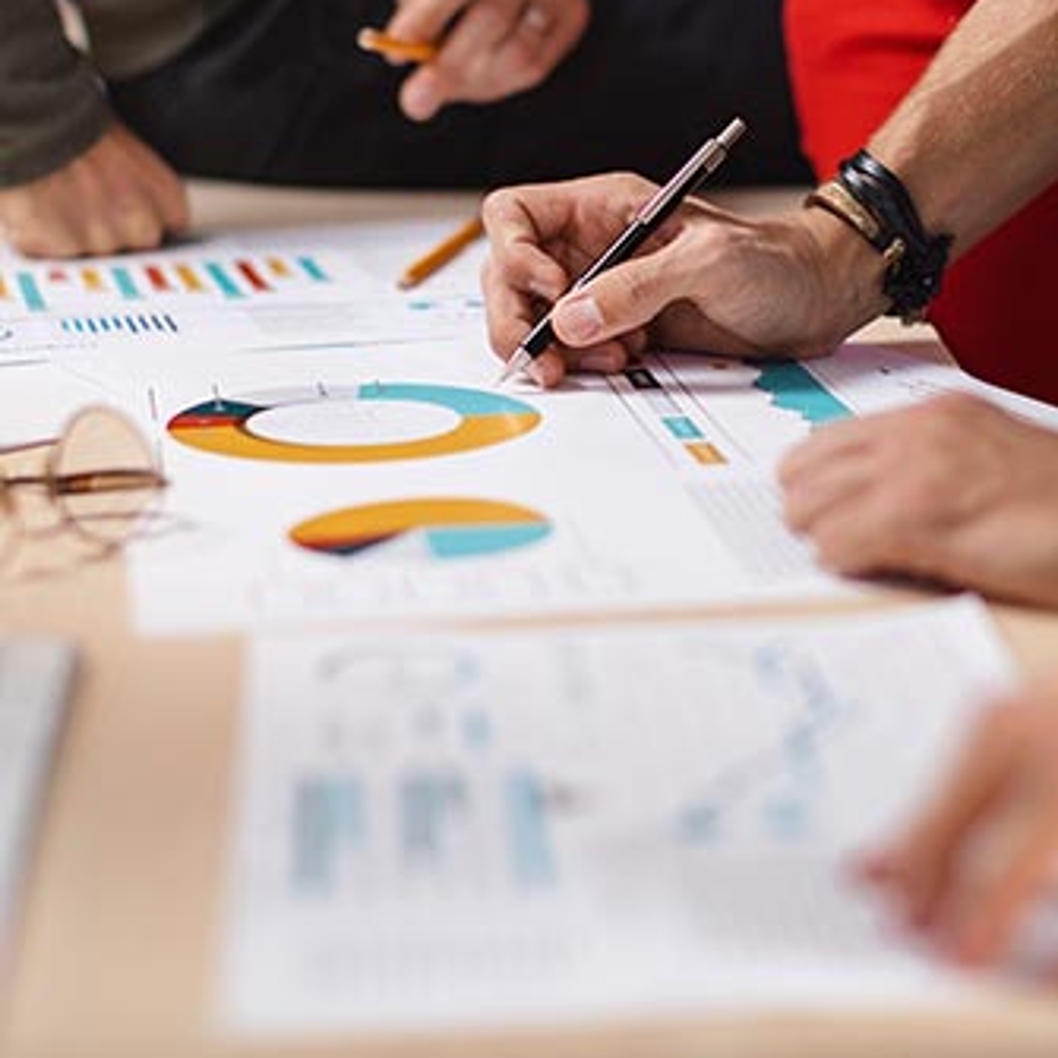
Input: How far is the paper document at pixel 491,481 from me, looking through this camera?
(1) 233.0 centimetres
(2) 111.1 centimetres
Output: (2) 111.1 centimetres
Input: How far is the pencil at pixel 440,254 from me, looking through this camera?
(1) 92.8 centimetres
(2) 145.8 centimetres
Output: (2) 145.8 centimetres
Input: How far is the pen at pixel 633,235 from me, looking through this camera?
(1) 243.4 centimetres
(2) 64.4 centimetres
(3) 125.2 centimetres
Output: (3) 125.2 centimetres
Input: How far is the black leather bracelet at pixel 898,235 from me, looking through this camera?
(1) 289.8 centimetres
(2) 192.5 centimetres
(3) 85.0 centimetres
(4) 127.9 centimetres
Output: (4) 127.9 centimetres
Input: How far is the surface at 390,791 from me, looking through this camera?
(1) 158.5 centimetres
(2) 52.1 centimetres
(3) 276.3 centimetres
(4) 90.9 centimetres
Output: (4) 90.9 centimetres
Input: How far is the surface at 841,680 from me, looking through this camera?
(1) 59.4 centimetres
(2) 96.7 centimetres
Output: (2) 96.7 centimetres
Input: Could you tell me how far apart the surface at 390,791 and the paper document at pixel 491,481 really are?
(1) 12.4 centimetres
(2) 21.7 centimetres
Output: (2) 21.7 centimetres
